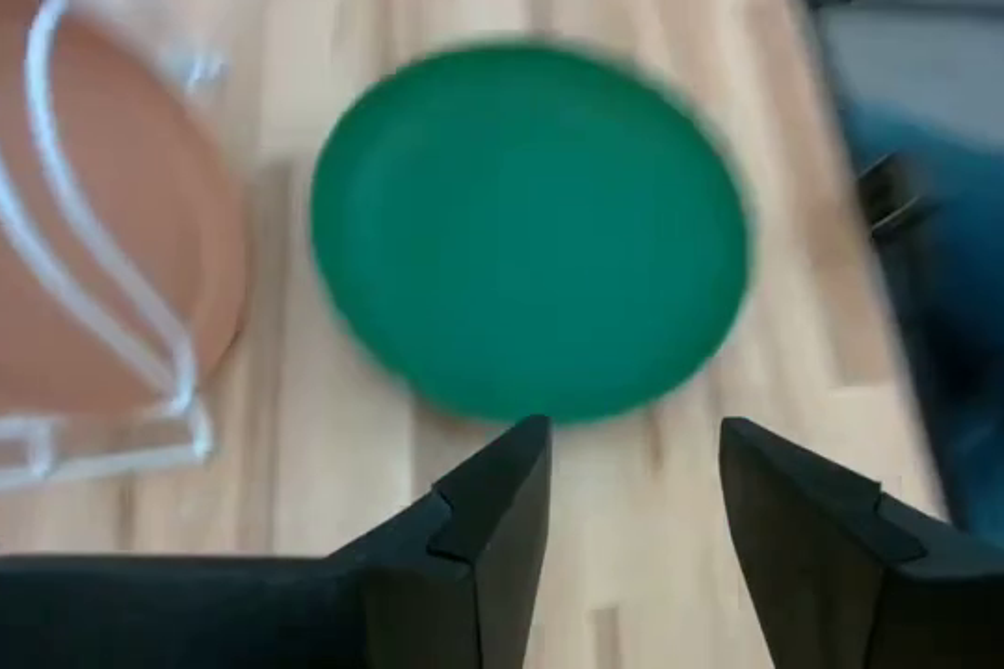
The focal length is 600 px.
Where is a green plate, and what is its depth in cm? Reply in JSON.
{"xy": [530, 233], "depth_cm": 37.7}
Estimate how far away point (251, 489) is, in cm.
31.3
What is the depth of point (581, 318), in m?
0.365
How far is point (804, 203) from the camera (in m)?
0.436
